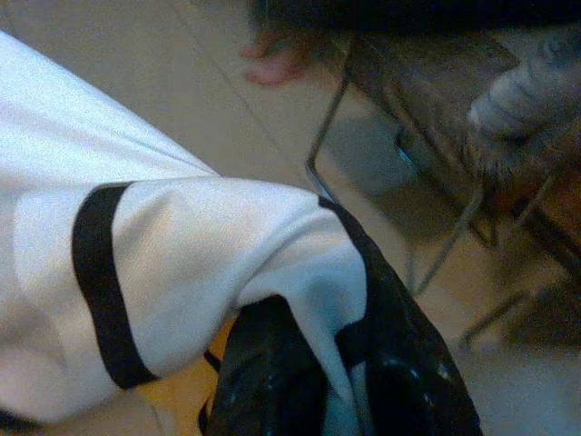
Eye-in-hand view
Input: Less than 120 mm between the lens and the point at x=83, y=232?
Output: Yep
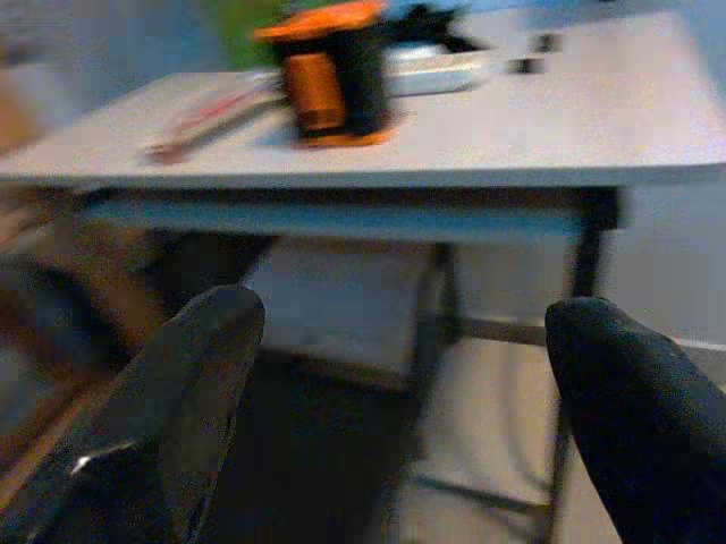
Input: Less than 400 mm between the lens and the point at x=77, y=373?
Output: Nope
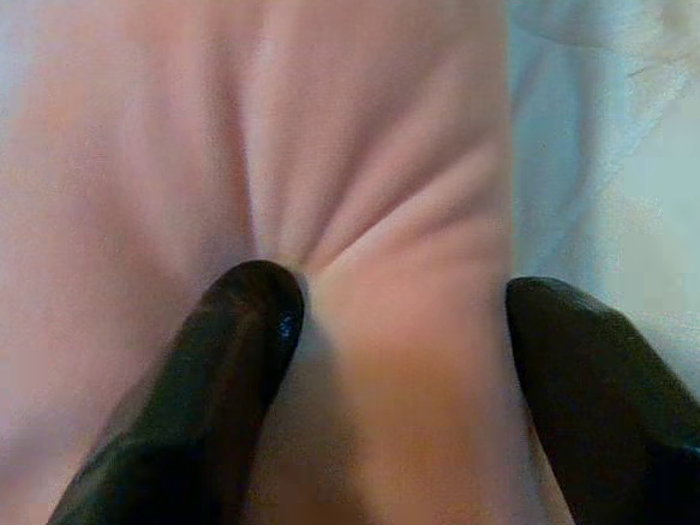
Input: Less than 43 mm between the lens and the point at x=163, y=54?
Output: Nope
